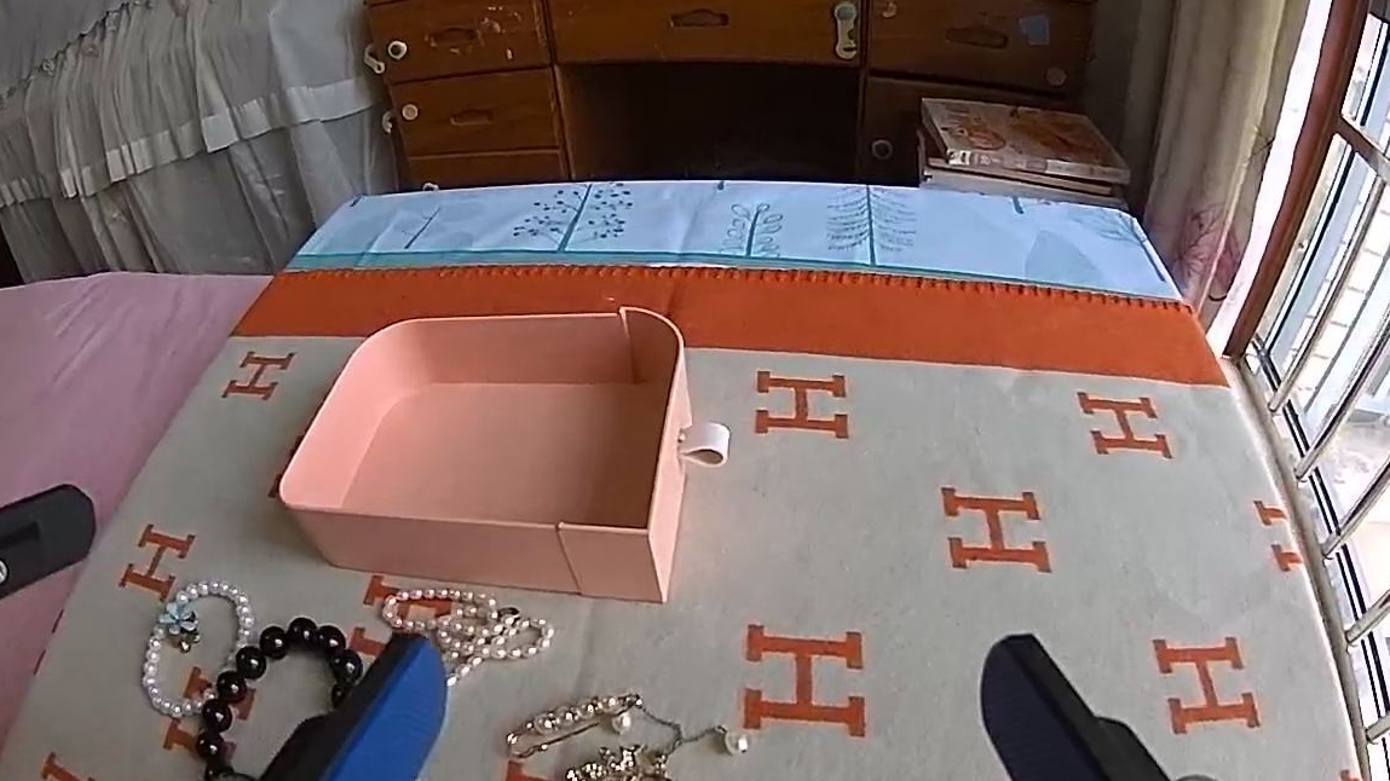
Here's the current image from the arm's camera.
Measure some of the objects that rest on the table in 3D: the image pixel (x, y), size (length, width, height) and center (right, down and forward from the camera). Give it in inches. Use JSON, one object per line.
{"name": "pink storage box", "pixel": [537, 452], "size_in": [7.9, 5.5, 1.9], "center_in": [-3.5, 0.9, 13.2]}

